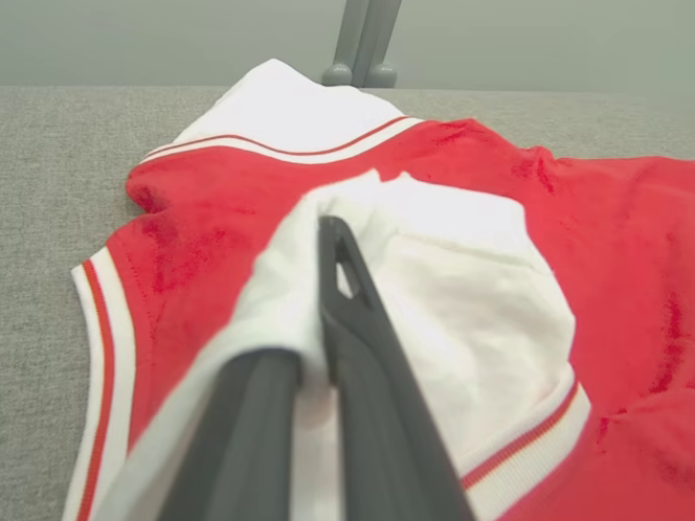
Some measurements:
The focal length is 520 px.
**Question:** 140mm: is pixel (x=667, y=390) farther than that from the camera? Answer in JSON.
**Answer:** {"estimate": true}

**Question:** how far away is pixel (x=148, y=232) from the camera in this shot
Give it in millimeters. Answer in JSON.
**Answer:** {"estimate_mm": 195}

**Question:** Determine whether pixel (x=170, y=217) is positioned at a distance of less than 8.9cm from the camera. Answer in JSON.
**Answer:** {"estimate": false}

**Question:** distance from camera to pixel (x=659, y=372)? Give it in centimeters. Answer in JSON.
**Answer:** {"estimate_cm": 22}

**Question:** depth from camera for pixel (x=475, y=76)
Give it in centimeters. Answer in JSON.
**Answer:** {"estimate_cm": 73}

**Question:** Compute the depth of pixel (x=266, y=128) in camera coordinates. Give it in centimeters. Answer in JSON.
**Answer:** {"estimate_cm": 26}

